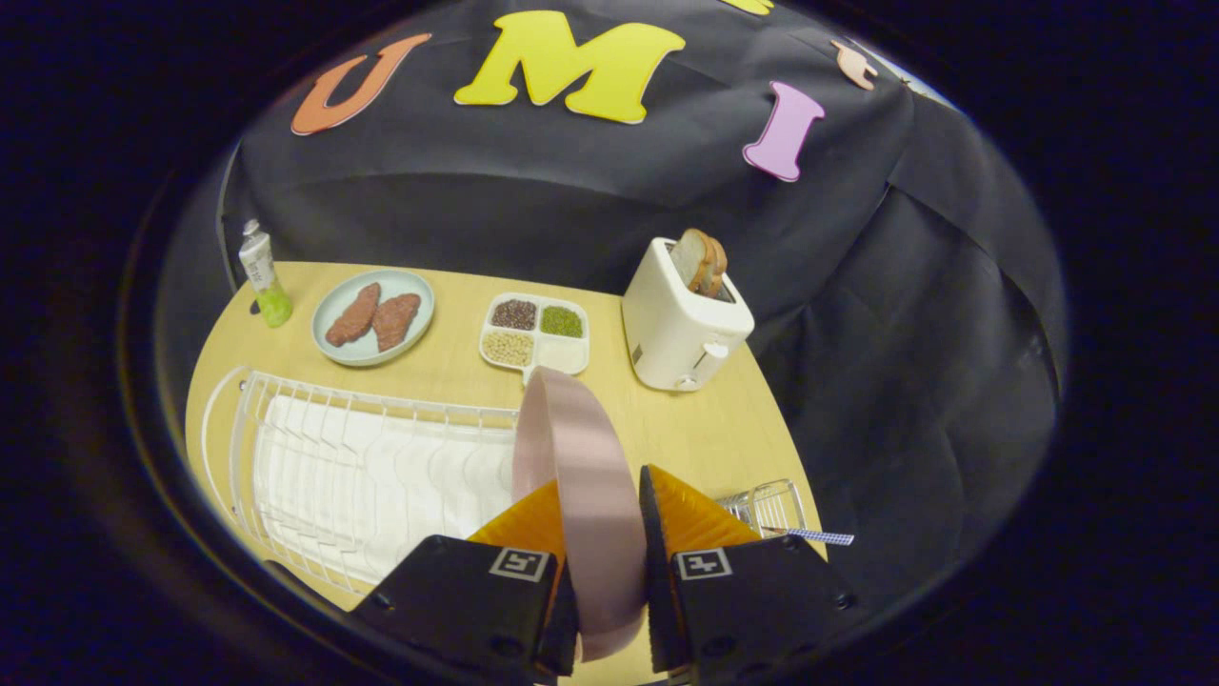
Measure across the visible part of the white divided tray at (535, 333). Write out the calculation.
Real size ≈ 17.3 cm
Edge pixels: (483, 330), (589, 349)
Apparent size = √((589 − 483)² + (349 − 330)²) = 108 px
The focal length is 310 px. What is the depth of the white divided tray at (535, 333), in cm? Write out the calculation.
Distance from the camera = focal length × real size ÷ apparent size = 310 × 17.3 ÷ 108 = 49.7 cm
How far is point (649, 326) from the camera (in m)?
0.430
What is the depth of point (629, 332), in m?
0.509
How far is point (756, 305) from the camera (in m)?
0.842
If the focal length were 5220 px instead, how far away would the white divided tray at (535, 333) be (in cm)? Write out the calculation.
Distance from the camera = focal length × real size ÷ apparent size = 5220 × 17.3 ÷ 108 = 836.2 cm
